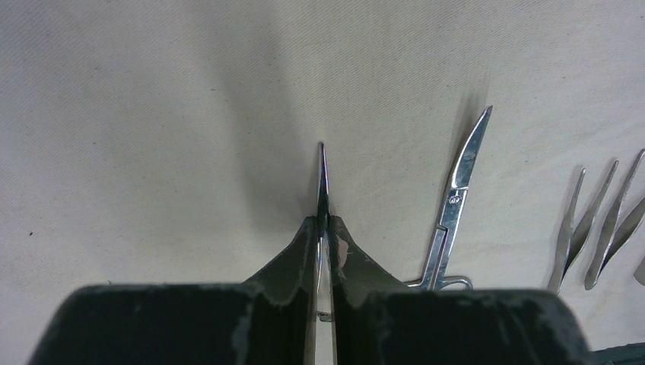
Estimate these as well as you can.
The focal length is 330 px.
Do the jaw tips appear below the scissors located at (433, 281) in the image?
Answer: no
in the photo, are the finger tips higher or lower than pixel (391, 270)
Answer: higher
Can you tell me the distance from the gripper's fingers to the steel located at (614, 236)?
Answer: 168 mm
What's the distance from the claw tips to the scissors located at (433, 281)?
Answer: 83 mm
